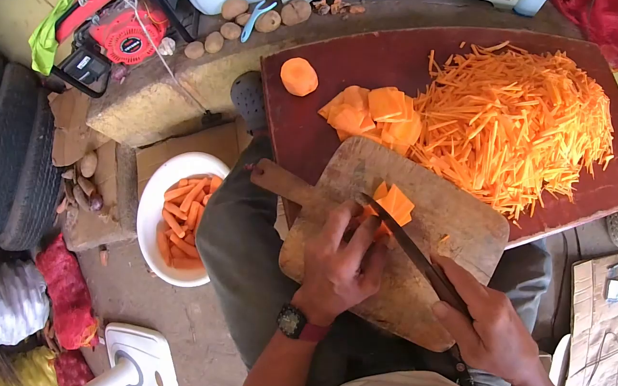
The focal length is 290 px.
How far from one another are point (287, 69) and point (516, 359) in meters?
0.49

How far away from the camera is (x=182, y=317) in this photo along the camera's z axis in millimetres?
887

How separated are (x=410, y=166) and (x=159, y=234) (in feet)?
2.50

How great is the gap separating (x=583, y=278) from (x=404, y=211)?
89.9 centimetres

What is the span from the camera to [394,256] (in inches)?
15.30

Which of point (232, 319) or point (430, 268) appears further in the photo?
point (232, 319)

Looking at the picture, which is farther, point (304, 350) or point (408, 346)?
point (408, 346)

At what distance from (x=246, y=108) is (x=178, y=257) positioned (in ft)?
1.54

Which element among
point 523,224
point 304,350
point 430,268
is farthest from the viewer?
point 523,224

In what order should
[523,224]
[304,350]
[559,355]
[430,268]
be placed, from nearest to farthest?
[430,268]
[304,350]
[523,224]
[559,355]

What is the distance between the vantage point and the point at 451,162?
1.305 ft

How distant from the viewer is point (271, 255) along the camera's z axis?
0.47m

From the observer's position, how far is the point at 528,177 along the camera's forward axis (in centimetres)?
37.1

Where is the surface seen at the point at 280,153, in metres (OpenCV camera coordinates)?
(-0.046, -0.063, 0.467)

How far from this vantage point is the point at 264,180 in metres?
0.45

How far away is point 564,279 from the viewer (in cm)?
70.1

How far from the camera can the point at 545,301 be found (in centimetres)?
72.7

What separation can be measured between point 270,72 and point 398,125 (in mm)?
250

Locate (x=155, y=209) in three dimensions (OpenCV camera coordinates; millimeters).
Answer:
(-487, 32, 831)

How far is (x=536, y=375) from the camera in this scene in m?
0.20

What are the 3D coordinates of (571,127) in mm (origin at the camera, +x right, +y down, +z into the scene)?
(418, -134, 332)

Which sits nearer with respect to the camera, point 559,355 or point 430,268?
point 430,268

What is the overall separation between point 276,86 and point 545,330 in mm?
1126
